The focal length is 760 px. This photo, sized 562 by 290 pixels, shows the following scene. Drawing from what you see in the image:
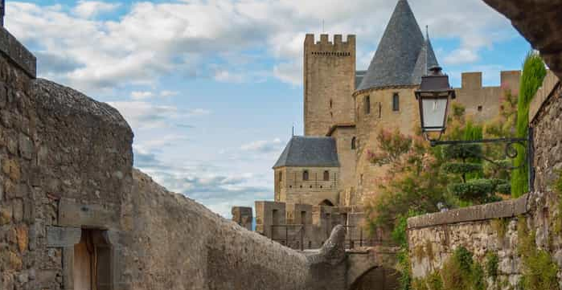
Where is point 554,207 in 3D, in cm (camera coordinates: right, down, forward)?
(202, 46, 566)

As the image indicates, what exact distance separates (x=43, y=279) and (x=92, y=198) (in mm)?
1156

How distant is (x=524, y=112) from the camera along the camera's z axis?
9.76 metres

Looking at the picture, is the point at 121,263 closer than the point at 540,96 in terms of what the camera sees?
No

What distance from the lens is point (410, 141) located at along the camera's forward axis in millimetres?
32707

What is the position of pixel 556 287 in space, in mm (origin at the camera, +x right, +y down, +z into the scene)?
(2018, 1041, 5599)

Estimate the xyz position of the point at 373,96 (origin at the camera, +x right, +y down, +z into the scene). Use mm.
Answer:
(5523, -2882, 45575)

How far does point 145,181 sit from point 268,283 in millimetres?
6846

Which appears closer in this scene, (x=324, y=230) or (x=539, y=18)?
(x=539, y=18)

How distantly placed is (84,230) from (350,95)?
55817 millimetres

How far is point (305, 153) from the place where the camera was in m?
53.9

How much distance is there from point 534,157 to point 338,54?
57.5 m

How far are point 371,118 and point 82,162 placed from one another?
129ft

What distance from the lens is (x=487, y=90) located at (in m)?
40.4

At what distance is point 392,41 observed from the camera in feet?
155

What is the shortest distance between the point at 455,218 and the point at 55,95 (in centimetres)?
517

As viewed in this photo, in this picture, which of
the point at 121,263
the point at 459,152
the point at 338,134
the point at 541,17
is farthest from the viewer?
the point at 338,134

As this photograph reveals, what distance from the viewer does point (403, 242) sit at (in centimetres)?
2328

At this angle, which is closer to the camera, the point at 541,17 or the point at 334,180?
the point at 541,17

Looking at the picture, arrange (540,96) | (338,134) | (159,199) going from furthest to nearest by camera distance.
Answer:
(338,134) → (159,199) → (540,96)

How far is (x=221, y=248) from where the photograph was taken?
12559 millimetres

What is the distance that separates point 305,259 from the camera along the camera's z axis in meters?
20.8

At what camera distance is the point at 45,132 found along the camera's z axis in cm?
654
